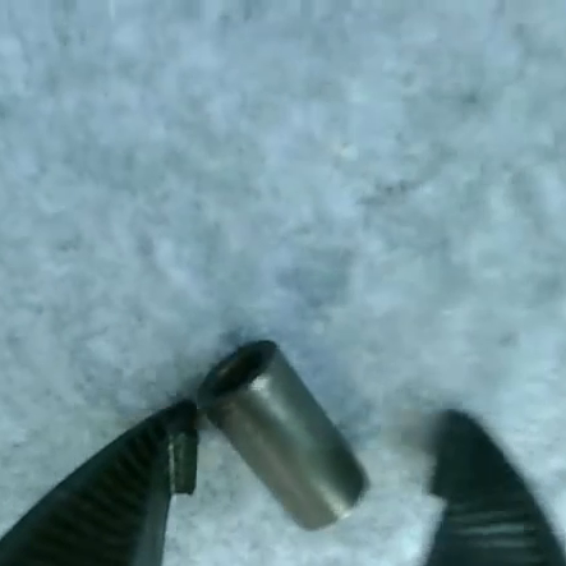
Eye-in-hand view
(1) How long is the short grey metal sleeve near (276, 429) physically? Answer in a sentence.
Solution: From one end to the other, the short grey metal sleeve near (276, 429) is roughly 37 millimetres.
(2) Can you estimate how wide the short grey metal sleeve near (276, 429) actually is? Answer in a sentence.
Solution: To grasp the short grey metal sleeve near (276, 429), the gripper must open about 17 millimetres.
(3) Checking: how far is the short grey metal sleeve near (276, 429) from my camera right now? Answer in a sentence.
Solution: In camera coordinates, the short grey metal sleeve near (276, 429) has a depth of 102 millimetres.
